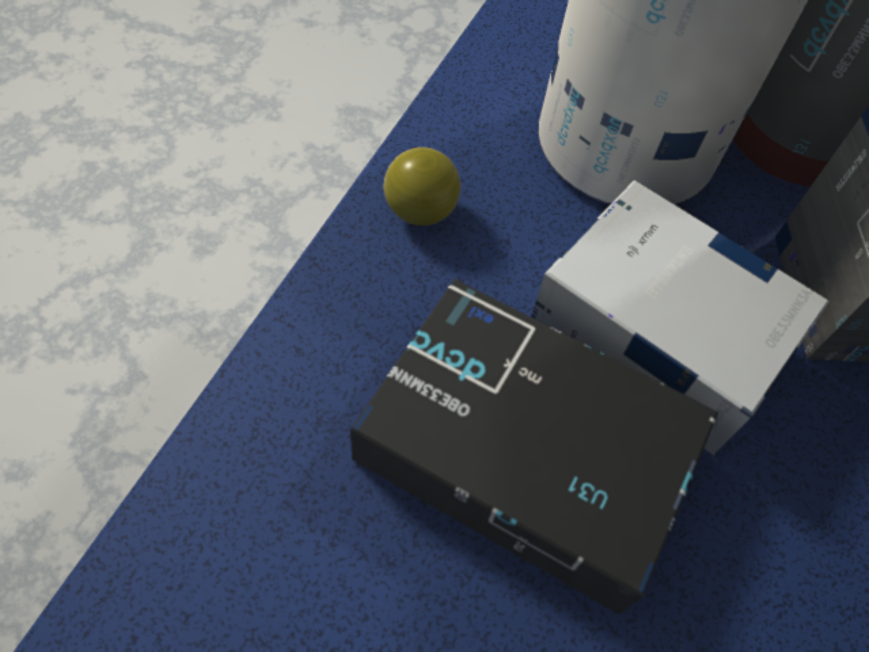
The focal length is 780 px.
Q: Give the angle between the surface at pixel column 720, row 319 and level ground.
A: 0°
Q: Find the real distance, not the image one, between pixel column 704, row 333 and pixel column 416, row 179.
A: 10.9 centimetres
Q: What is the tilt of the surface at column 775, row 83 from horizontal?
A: 90°
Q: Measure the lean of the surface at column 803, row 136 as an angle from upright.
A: 0°
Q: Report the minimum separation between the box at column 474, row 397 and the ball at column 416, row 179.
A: 3.4 centimetres
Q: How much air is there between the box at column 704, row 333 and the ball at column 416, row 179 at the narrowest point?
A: 4.7 centimetres
